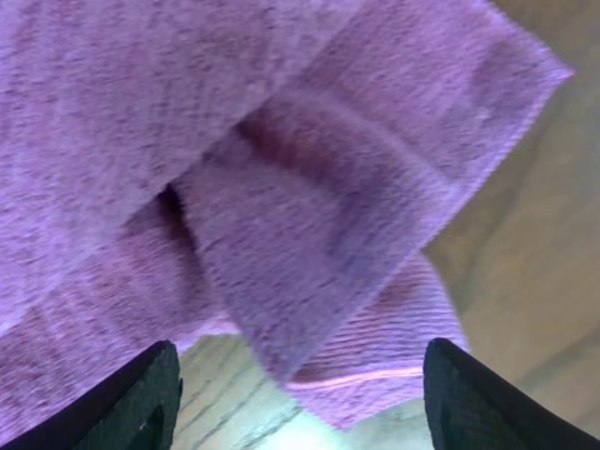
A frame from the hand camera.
What's the extra depth of the point at (309, 420) beyond the point at (84, 20)?
A: 97 millimetres
B: 67 millimetres
B
What's the extra depth of the point at (543, 50) beyond the point at (10, 96)?
A: 90 millimetres
B: 175 millimetres
C: 46 millimetres
D: 342 millimetres
C
What's the extra depth of the point at (358, 123) beyond the point at (55, 146)?
A: 125 millimetres
B: 226 millimetres
C: 69 millimetres
D: 38 millimetres
D
The point at (269, 116) is how far from the camera?
A: 65 millimetres
B: 138 millimetres
B
How far is the point at (358, 123) to the point at (10, 96)?
A: 58 millimetres
B: 97 millimetres
B
